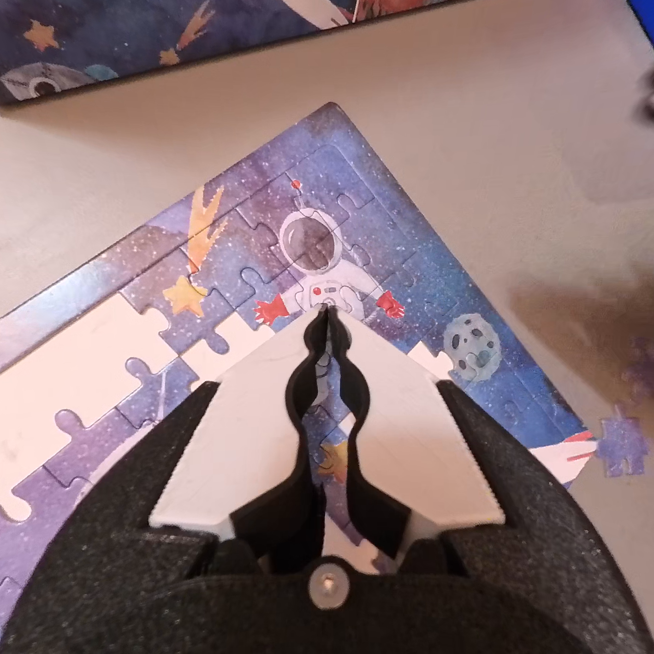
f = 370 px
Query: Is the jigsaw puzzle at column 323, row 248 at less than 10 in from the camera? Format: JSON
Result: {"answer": true}
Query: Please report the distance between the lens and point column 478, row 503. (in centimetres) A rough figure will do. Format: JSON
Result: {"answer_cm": 6}
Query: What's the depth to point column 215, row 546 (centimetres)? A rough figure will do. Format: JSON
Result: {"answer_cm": 6}
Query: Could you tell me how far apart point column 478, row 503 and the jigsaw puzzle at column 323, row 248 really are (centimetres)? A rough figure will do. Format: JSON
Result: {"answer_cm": 12}
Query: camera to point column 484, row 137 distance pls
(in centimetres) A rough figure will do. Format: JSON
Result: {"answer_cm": 20}
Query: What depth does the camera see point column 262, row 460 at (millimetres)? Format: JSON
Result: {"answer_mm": 73}
